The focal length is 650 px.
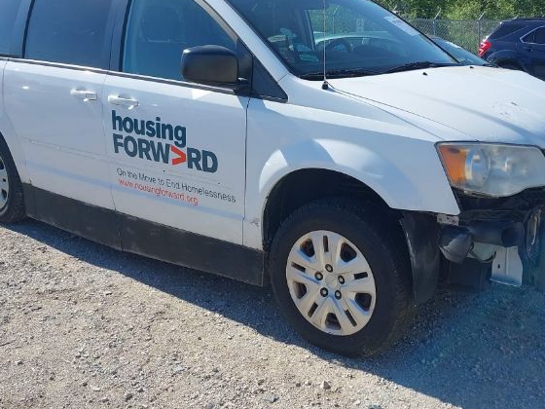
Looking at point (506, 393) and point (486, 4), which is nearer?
point (506, 393)

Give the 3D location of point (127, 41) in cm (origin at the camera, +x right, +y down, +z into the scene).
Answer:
(-92, -104, 411)

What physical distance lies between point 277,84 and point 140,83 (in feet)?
3.32

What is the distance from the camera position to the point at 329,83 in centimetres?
328

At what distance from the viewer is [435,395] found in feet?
10.2

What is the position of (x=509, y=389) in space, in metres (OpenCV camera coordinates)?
(1.13, 0.88, 3.13)

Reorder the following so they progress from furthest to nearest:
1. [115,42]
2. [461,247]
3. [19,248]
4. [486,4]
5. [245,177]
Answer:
[486,4] > [19,248] > [115,42] > [245,177] > [461,247]

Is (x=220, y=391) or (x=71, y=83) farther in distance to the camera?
(x=71, y=83)

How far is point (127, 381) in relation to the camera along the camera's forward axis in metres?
3.26

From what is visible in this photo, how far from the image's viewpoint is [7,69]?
4907 millimetres

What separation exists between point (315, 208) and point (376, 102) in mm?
615

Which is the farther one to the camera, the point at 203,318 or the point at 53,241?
the point at 53,241

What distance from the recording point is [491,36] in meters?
14.2

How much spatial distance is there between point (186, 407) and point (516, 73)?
9.40 feet

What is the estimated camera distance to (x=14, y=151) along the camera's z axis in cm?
497

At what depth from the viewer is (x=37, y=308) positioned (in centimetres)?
407

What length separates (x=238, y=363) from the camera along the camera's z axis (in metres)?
3.41

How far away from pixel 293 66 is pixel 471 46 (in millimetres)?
19390

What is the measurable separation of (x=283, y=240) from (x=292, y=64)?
36.9 inches

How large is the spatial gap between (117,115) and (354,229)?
178 centimetres

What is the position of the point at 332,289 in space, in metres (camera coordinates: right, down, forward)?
(0.31, 0.43, 3.33)

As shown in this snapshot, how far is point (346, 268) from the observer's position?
10.6ft

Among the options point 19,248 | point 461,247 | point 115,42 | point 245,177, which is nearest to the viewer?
point 461,247
